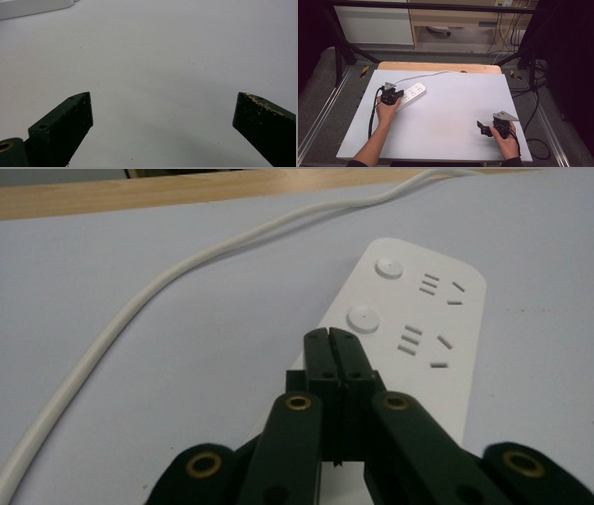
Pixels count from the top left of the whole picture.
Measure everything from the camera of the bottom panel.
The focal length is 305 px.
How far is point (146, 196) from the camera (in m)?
0.279
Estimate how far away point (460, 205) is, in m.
0.278
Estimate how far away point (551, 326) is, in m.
0.191
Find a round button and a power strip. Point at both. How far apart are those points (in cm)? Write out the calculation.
Round button: pixel (363, 318), depth ≈ 13.7 cm
Power strip: pixel (421, 330), depth ≈ 13.7 cm
Offset in the image plane ≈ 2.7 cm
Depth offset = 13.7 - 13.7 = 0.0 cm
Straight-line distance = √(offset in the image plane² + depth offset²) = √(2.7² + 0.0²) = 2.7 cm
